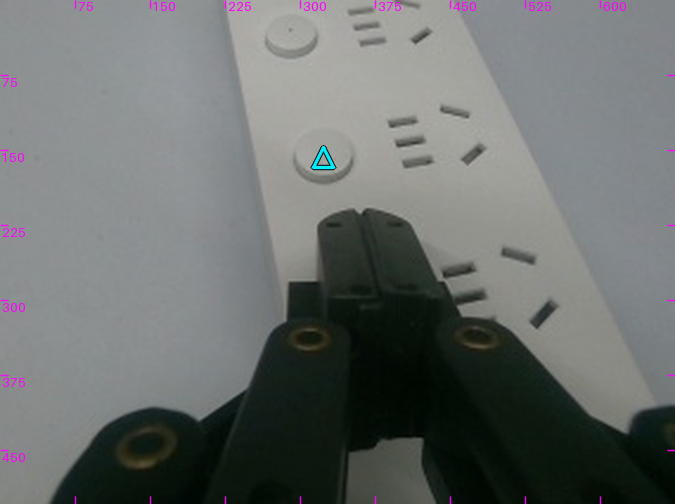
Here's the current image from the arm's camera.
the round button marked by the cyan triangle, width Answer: 0.5 in.
